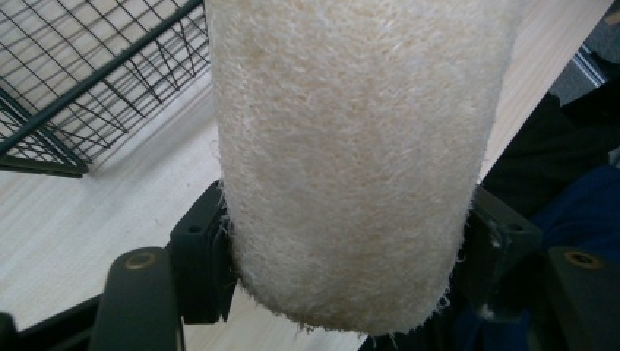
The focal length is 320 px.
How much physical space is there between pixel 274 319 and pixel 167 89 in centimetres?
16.4

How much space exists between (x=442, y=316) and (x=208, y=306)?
0.976ft

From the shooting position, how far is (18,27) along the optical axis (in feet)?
0.593

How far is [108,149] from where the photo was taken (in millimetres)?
190

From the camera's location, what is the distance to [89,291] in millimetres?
185

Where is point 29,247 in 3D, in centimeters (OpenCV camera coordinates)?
(-15.9, 4.1, 17.8)

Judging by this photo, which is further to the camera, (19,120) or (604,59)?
(604,59)

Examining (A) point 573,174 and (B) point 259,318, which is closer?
(B) point 259,318

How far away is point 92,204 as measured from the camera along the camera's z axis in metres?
0.187

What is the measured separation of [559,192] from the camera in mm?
313

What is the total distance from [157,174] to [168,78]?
62 millimetres

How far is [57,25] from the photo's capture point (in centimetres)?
18.6

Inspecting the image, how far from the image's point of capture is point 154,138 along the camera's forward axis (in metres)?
0.197

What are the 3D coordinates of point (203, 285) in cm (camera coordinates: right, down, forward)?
(-2.3, 2.4, 6.9)

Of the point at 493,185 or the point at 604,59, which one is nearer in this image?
the point at 493,185

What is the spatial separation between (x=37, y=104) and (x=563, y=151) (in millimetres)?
439

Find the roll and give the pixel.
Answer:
(351, 154)

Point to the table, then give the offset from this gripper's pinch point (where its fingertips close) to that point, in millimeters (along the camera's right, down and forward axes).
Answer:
[110,220], offset (-129, 19, 75)

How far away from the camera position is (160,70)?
0.652 feet
